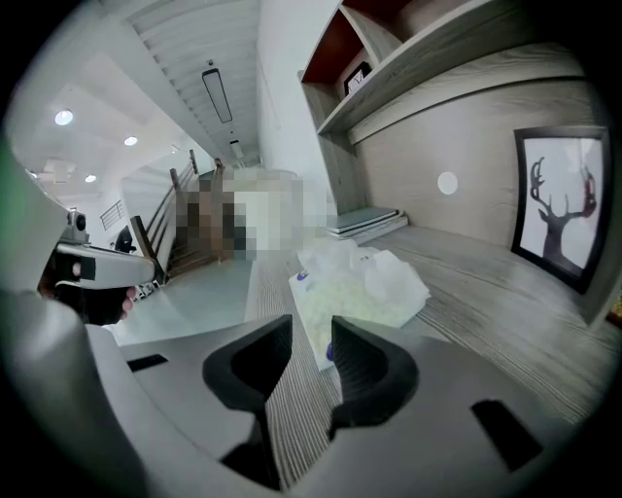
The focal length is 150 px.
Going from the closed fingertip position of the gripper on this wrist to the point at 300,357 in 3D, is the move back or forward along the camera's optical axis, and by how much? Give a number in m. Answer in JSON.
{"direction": "forward", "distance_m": 0.023}

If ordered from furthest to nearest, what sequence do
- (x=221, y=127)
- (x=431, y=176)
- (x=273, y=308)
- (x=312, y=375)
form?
(x=221, y=127)
(x=431, y=176)
(x=273, y=308)
(x=312, y=375)

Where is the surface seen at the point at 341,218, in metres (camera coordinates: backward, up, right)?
(-0.456, 0.090, 0.095)

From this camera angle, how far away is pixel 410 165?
0.977 feet

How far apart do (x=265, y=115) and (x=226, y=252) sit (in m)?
2.23

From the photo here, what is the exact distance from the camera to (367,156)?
1.368ft

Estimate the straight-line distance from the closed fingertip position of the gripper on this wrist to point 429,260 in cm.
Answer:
23.0

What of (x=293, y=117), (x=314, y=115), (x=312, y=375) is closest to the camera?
(x=312, y=375)

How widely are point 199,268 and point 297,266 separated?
284.3cm

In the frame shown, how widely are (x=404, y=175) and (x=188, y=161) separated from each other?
7.01m

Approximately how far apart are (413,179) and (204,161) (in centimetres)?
695.3

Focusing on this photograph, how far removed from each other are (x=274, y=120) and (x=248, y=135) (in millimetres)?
2639

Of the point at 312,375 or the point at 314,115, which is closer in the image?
the point at 312,375

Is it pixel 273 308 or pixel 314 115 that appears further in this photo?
pixel 314 115

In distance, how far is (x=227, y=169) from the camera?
408.9 centimetres

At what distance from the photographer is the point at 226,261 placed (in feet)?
7.64

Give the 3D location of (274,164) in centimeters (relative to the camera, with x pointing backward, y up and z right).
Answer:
(-216.3, 132.8, -60.2)

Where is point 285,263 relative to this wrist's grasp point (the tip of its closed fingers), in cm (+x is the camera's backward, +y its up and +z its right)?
(-26.1, 1.1, -6.0)

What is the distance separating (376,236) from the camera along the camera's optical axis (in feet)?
1.16

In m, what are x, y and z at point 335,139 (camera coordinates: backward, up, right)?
(-0.431, 0.365, 0.082)

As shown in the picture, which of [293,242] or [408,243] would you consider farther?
[293,242]

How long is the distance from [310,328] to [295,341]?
0.075ft

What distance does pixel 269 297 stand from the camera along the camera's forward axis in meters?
0.25

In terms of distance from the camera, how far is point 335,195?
1.594 ft

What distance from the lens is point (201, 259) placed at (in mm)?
2343

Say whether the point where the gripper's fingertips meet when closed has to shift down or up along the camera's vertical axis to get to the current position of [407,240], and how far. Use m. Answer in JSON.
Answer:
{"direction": "up", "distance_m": 0.066}

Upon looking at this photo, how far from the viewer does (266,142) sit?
215.3 centimetres
